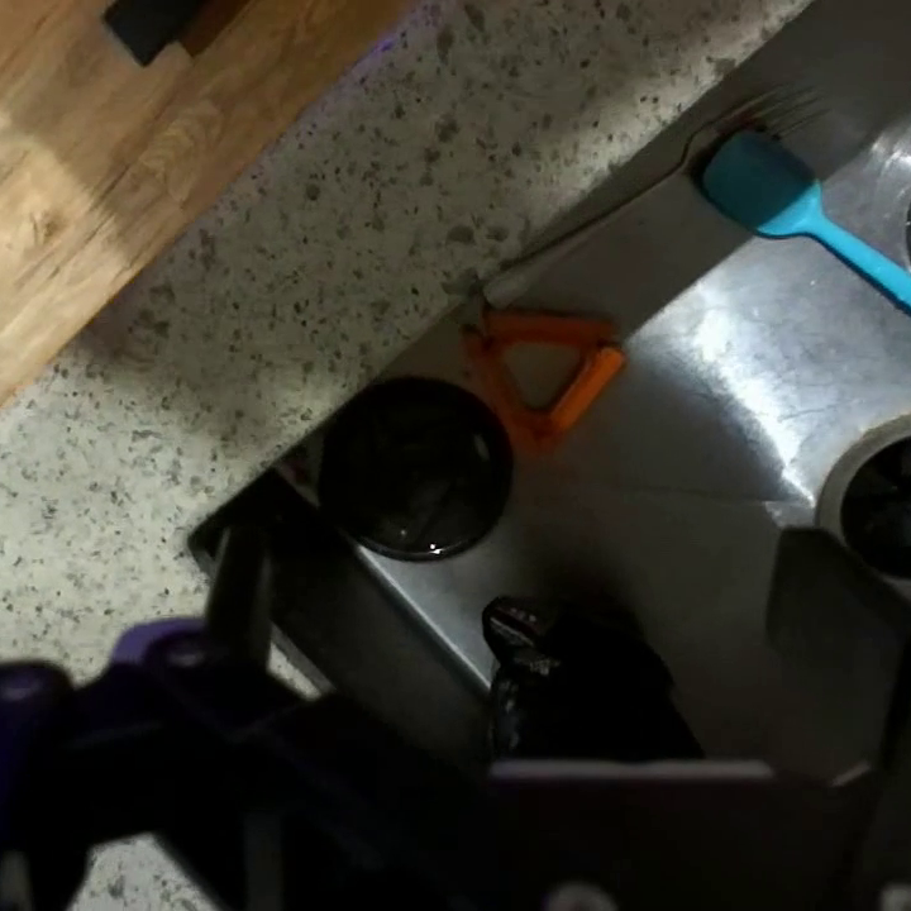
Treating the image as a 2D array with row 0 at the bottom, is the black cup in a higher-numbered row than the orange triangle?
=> No
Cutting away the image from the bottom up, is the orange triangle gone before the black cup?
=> No
